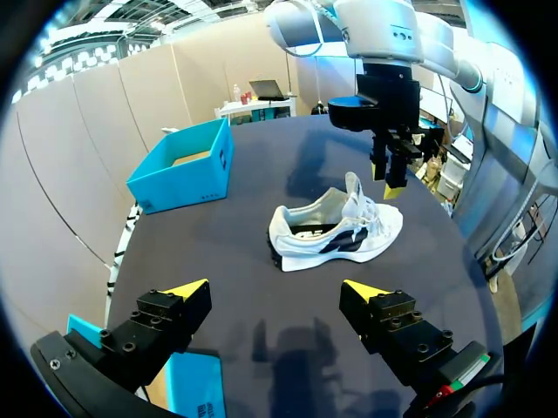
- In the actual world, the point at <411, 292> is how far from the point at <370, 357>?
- 5.9 inches
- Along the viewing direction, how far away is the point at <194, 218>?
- 18.6 inches
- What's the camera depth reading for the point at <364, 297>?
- 3.0 inches
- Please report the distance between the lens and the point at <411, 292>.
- 10.5 inches
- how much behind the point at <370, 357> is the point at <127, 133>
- 53.5 inches
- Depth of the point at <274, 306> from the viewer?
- 11.7 inches
